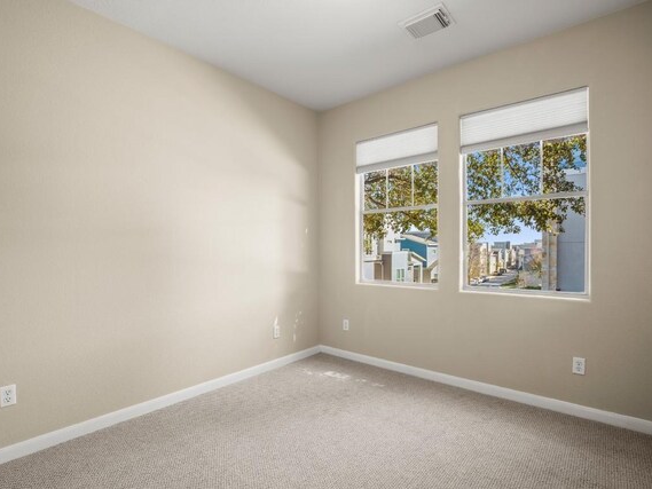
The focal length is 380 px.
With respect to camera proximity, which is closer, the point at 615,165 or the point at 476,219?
the point at 615,165

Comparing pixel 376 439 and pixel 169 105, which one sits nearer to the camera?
pixel 376 439

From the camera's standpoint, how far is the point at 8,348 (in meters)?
2.17

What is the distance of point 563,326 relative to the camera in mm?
2865

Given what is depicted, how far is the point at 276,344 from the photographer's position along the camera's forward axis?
12.8 feet

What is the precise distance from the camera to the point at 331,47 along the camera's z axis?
9.93 feet

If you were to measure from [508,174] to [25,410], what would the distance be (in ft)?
12.4

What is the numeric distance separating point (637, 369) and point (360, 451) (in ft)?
6.35

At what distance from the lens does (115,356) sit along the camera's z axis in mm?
2639

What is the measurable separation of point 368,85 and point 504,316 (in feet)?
8.05

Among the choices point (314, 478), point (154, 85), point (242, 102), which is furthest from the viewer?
point (242, 102)

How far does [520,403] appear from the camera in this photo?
9.89 feet

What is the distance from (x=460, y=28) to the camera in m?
2.80

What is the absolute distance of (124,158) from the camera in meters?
2.70

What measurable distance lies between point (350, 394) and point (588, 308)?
1.89 metres

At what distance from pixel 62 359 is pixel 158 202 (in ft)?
4.08

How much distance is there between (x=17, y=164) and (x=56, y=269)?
26.3 inches

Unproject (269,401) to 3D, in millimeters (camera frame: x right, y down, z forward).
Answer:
(-453, 1261, 3040)

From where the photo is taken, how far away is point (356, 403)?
3002mm

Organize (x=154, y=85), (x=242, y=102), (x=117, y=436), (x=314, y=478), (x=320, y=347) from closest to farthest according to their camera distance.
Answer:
(x=314, y=478) < (x=117, y=436) < (x=154, y=85) < (x=242, y=102) < (x=320, y=347)

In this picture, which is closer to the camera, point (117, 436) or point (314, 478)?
point (314, 478)

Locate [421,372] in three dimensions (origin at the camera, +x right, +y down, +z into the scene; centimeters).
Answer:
(89, 120, 359)

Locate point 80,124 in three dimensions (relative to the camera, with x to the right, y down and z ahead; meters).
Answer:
(-1.63, -0.80, 2.48)
